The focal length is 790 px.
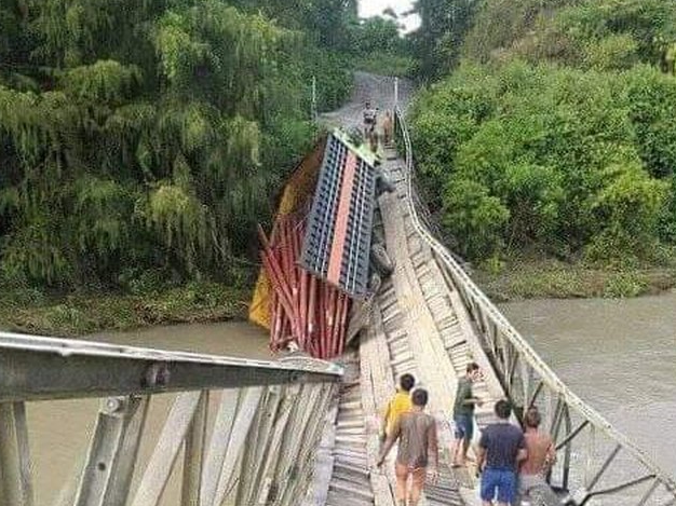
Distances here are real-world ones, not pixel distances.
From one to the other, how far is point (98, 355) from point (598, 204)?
1815 centimetres

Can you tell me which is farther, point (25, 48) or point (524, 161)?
point (524, 161)

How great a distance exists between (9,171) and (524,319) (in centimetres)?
986

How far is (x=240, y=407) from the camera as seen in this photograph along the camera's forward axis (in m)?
2.80

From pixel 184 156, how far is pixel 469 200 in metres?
6.79

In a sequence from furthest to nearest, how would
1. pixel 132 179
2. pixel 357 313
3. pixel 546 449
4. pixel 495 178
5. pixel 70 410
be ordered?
pixel 495 178 > pixel 132 179 > pixel 357 313 > pixel 70 410 > pixel 546 449

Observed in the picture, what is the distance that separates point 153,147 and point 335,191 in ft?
10.9

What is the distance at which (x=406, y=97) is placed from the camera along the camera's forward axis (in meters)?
31.1

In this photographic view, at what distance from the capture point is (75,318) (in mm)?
13078

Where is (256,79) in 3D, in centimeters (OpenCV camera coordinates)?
(-146, -310, 1413)

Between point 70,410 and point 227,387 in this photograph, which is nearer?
point 227,387

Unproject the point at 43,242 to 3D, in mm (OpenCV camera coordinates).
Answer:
(-4926, -181, 13231)

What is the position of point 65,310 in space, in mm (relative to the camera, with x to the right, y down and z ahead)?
(-4540, 953, 13163)

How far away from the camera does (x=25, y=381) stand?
1233mm

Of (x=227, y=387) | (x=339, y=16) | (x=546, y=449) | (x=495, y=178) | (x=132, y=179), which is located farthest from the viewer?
(x=339, y=16)

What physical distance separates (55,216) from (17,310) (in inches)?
65.8

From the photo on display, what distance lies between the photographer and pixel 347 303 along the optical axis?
11923mm

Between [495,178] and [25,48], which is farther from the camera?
[495,178]

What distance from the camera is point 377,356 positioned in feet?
34.0

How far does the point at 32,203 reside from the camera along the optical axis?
13.2m

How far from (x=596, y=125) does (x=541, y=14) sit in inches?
288

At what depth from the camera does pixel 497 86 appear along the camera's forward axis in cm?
2145

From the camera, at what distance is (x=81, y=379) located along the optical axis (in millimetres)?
1416
